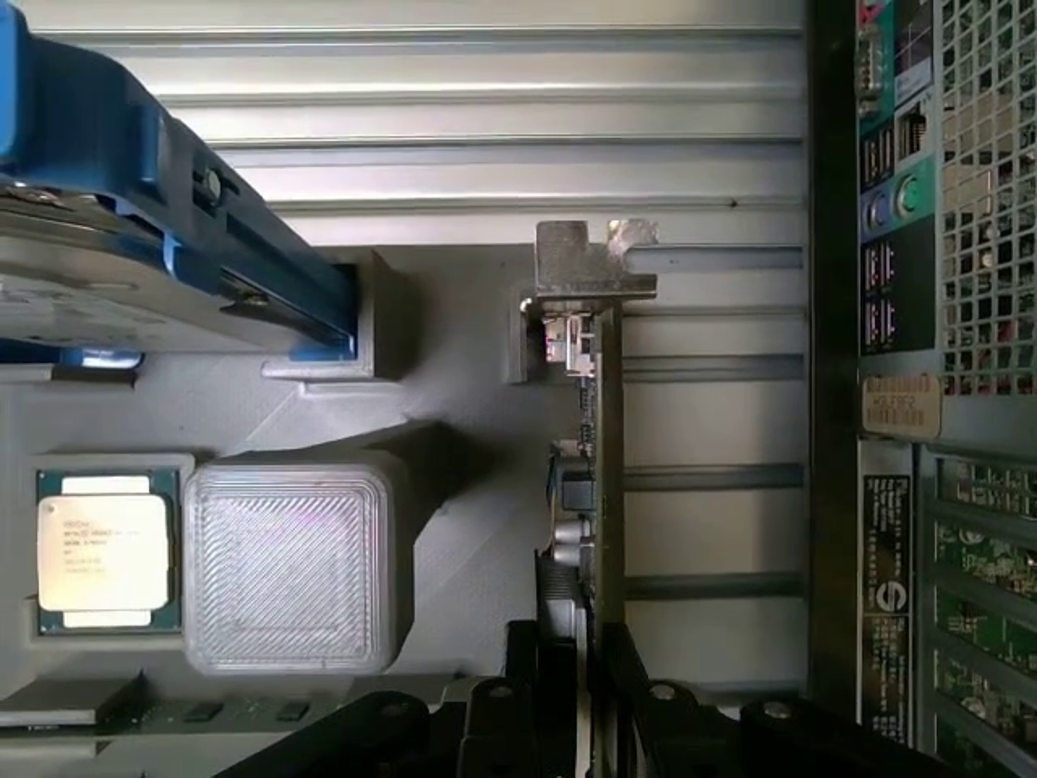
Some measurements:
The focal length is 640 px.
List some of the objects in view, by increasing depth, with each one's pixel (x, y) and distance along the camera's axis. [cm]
1. clear plastic box: [300, 563], 7.8 cm
2. blue hard drive caddy: [123, 234], 8.6 cm
3. computer processor chip: [98, 553], 19.8 cm

